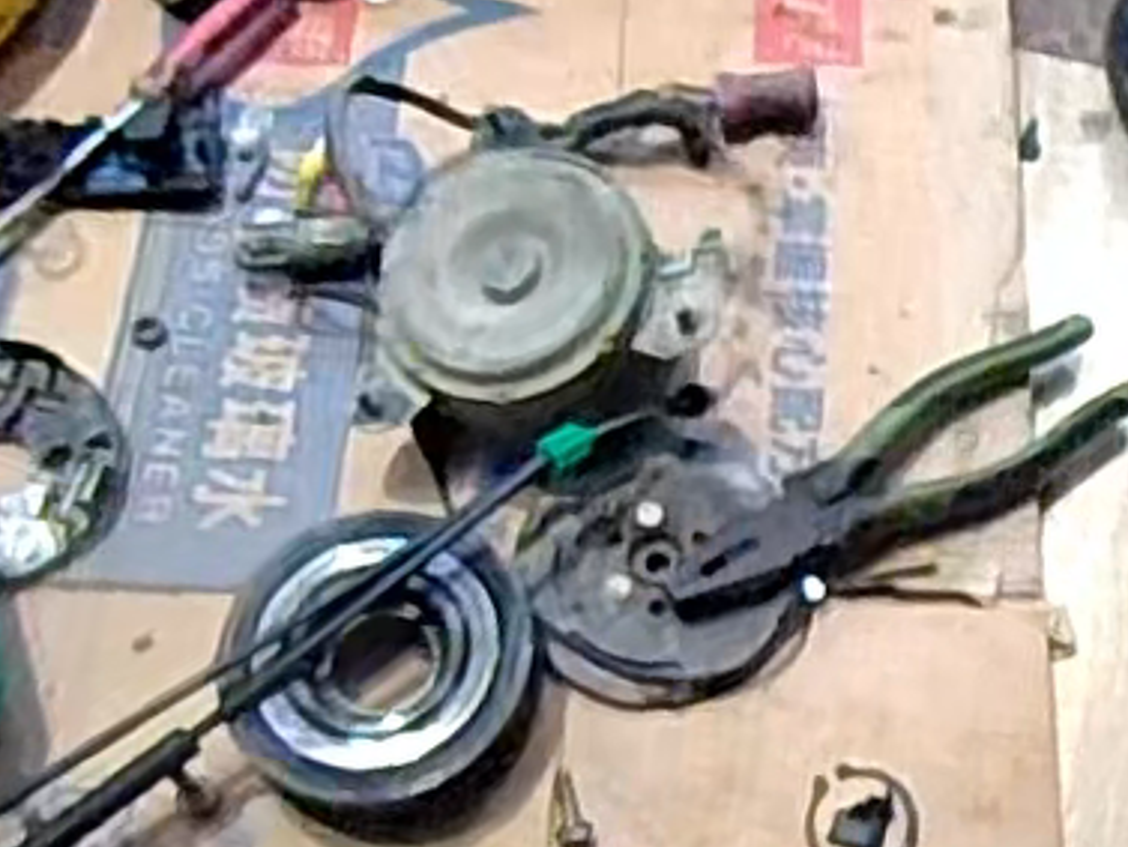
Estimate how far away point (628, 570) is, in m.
0.635
